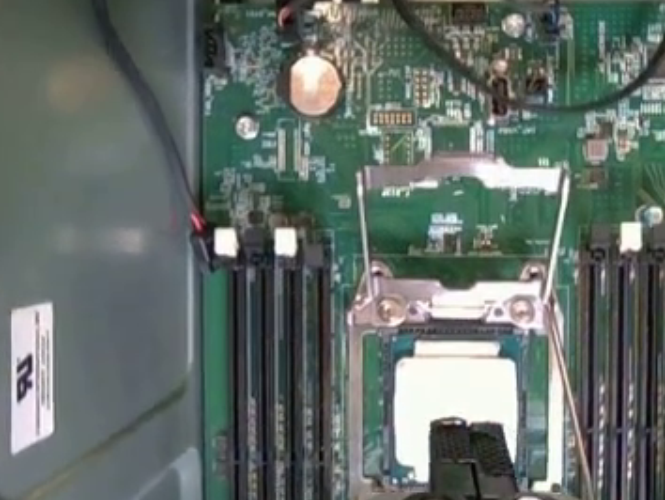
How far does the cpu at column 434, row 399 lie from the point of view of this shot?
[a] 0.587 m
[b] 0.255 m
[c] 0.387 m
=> [b]
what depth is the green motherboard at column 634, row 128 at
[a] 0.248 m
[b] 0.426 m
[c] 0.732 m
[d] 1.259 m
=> [a]
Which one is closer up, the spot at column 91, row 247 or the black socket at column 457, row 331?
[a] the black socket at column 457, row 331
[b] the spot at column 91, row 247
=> [b]
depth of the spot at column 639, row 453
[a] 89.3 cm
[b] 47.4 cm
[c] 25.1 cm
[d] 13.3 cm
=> [c]
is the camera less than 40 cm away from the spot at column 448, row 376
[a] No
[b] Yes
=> [b]
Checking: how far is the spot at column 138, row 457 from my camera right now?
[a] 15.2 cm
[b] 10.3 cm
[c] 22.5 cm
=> [c]
